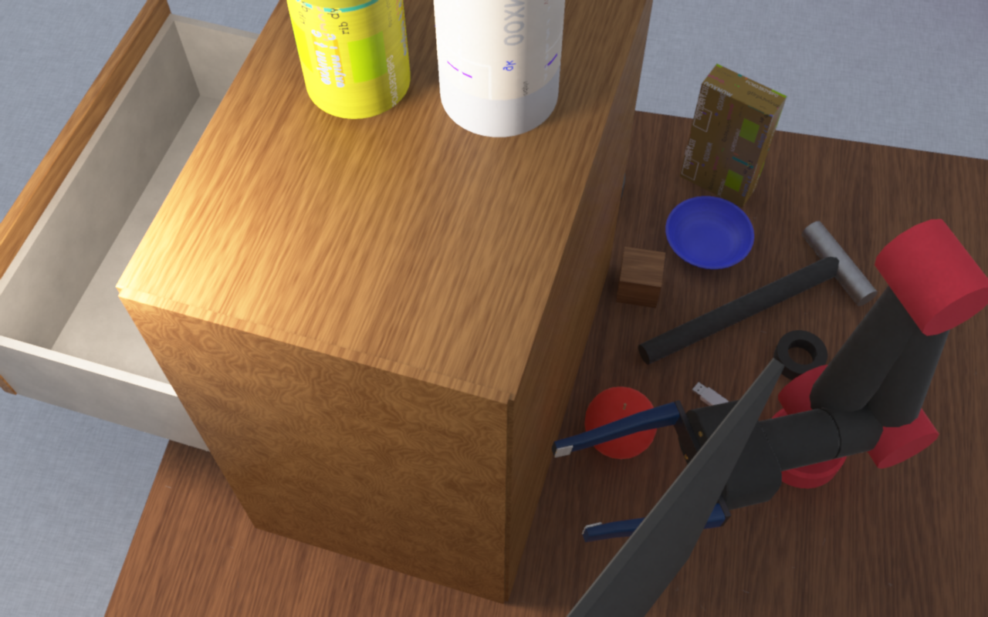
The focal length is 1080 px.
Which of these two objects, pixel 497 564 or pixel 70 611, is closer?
pixel 497 564

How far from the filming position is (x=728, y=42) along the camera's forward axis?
7.758ft

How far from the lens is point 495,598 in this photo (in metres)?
1.066

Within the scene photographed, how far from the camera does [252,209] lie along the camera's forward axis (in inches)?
29.57

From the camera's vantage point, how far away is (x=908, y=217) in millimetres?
1313

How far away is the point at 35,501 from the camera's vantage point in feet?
6.014

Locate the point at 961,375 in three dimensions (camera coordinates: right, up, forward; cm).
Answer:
(52.3, -7.6, 120.4)

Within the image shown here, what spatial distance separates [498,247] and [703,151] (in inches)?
24.39

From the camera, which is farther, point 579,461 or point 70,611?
point 70,611

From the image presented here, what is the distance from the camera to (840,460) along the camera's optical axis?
111.6 centimetres

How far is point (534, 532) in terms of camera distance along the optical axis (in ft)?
3.654

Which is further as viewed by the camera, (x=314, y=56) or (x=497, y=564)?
(x=497, y=564)

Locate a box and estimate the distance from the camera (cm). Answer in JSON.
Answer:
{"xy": [731, 134], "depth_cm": 123.3}

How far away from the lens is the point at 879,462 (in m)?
1.022

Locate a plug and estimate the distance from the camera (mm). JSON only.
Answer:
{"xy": [708, 395], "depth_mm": 1183}

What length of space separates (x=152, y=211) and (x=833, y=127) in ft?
5.147

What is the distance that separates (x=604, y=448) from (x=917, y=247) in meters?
0.392

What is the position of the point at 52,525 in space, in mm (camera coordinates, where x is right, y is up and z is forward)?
(-742, -366, 1811)

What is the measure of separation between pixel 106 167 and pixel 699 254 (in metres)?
0.669
